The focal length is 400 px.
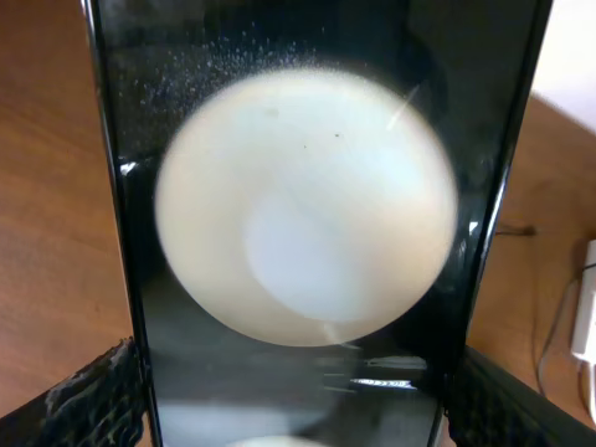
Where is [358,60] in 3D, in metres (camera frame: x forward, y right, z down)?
(0.070, 0.011, -0.028)

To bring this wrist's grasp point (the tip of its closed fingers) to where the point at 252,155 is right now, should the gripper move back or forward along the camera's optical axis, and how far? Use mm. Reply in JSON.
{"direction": "back", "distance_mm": 20}

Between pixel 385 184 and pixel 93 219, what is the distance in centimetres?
45.9

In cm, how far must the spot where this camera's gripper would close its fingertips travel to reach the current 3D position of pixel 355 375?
1.3

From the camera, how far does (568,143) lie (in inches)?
28.06

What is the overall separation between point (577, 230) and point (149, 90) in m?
0.803

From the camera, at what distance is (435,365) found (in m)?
0.094

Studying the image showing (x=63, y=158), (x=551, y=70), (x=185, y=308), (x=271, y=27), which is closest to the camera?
(x=271, y=27)

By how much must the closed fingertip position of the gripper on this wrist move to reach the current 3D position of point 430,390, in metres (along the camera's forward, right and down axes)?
(0.002, 0.031, 0.007)

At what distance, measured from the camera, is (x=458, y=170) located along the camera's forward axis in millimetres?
77

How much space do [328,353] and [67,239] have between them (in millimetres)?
445

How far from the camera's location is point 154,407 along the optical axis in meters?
0.098

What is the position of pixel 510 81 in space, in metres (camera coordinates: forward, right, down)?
(0.072, 0.039, -0.026)

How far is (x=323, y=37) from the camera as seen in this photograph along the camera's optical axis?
0.225 feet

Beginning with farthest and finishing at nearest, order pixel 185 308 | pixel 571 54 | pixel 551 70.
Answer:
pixel 551 70, pixel 571 54, pixel 185 308

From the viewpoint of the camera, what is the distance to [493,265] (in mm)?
620

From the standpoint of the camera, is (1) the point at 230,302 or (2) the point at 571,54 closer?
(1) the point at 230,302

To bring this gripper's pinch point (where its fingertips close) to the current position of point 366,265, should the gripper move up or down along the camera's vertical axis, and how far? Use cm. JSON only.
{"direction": "up", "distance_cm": 2.5}

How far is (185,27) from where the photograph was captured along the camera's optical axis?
0.068 m

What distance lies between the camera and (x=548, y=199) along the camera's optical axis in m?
0.677

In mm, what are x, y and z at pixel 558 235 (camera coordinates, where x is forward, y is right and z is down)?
(672, 442, 20)

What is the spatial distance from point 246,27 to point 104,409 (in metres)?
0.073

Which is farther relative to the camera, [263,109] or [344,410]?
[344,410]

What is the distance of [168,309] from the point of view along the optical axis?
0.290ft

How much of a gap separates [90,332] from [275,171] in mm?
449

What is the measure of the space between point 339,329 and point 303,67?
0.181 feet
